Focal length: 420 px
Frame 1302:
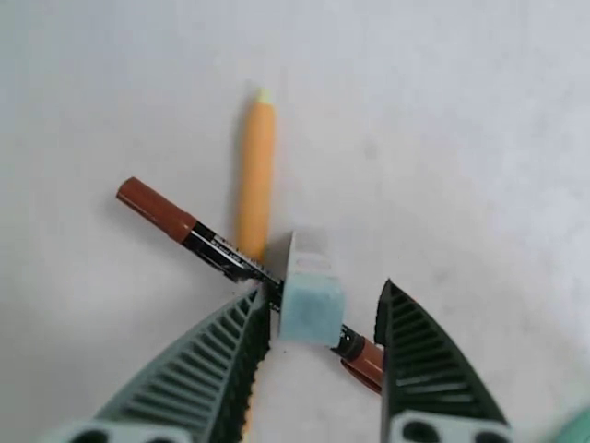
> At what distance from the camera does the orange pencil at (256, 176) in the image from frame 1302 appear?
Looking through the camera, the orange pencil at (256, 176) in the image from frame 1302 is about 15.8 centimeters away.
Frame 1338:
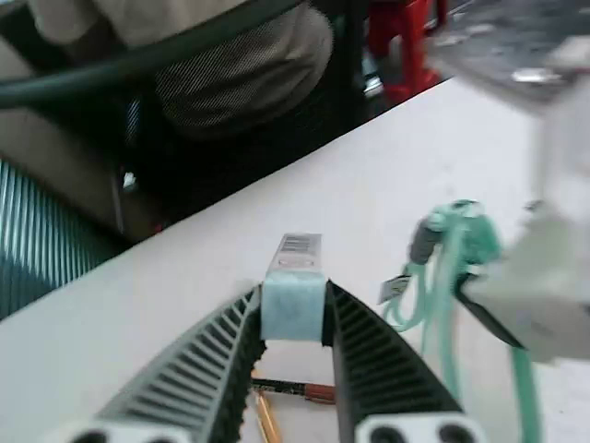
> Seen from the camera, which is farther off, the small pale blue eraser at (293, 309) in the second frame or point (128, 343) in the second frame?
Between the small pale blue eraser at (293, 309) in the second frame and point (128, 343) in the second frame, the object deeper in the scene is point (128, 343) in the second frame.
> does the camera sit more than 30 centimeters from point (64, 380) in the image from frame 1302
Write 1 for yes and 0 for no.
0
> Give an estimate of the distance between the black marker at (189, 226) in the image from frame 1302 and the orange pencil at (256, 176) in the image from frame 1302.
Going straight from the black marker at (189, 226) in the image from frame 1302 to the orange pencil at (256, 176) in the image from frame 1302 covers 3.1 centimeters.
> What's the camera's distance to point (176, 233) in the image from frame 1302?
From the lens, point (176, 233) in the image from frame 1302 is about 15.0 centimeters away.
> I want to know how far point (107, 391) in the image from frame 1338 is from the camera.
Looking through the camera, point (107, 391) in the image from frame 1338 is about 48.5 centimeters away.
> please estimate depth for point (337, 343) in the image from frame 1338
Point (337, 343) in the image from frame 1338 appears at a camera distance of 10.6 centimeters.
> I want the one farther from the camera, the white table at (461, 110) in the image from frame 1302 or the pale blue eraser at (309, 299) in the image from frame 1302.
When the white table at (461, 110) in the image from frame 1302 and the pale blue eraser at (309, 299) in the image from frame 1302 are compared by camera distance, the farther is the white table.
